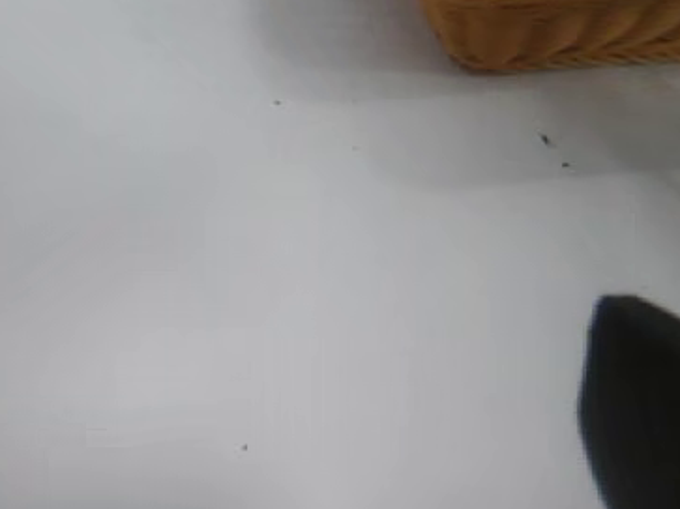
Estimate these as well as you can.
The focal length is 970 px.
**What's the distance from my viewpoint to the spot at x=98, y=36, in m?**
0.464 meters.

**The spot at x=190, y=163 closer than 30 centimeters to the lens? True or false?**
False.

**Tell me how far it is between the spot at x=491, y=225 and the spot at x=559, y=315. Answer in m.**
0.046 meters.

